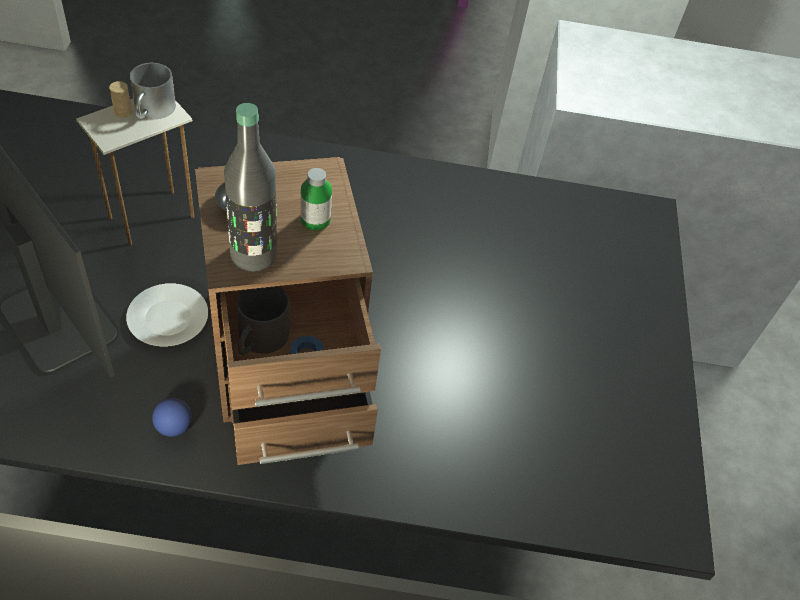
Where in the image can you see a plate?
[167, 314]

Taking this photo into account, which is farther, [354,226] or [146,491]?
[146,491]

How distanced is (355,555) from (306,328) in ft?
3.520

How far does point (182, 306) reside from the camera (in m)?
1.867

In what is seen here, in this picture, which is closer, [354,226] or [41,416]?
[354,226]

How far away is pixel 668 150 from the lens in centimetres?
224.8

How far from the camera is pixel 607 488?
1.700 m

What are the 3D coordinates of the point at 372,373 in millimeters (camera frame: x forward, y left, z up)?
(1412, 44, -119)

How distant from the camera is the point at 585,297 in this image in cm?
200.2

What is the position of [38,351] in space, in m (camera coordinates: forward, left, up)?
(1.754, 0.726, -0.103)

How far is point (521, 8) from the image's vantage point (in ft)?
9.833

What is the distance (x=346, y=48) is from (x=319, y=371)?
270.5cm

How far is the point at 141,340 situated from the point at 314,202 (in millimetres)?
577

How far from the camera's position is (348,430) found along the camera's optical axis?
1.483 metres

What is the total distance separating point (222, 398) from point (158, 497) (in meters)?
0.927

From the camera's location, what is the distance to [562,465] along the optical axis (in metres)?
1.722

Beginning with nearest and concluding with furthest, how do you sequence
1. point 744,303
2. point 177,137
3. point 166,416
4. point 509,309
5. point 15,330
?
point 166,416 → point 15,330 → point 509,309 → point 177,137 → point 744,303

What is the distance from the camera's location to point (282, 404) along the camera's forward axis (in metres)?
1.575
